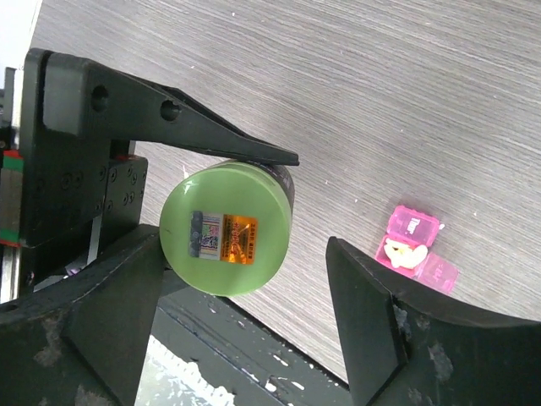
In terms of depth, which comes first from the camera: the point at 257,216 or the point at 367,123?
A) the point at 257,216
B) the point at 367,123
A
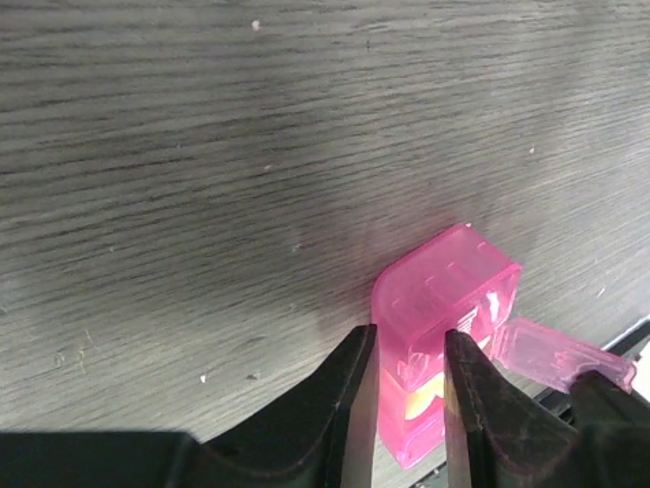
In terms of depth, which comes first from the camera: the point at 586,101 or the point at 36,56?
A) the point at 586,101
B) the point at 36,56
B
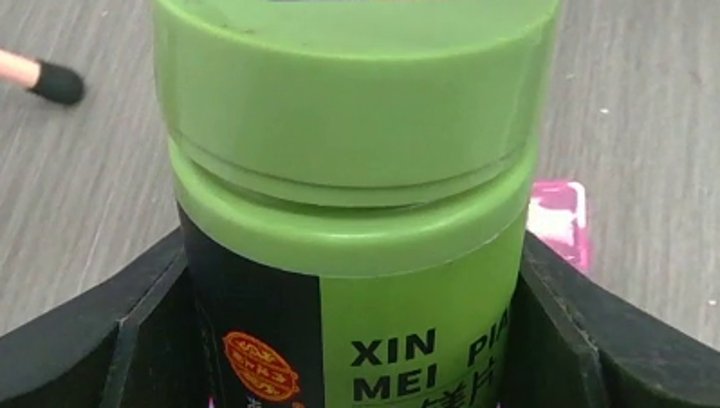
In terms of depth, which comes first from the camera: the point at 686,78 or the point at 464,257?
A) the point at 686,78
B) the point at 464,257
B
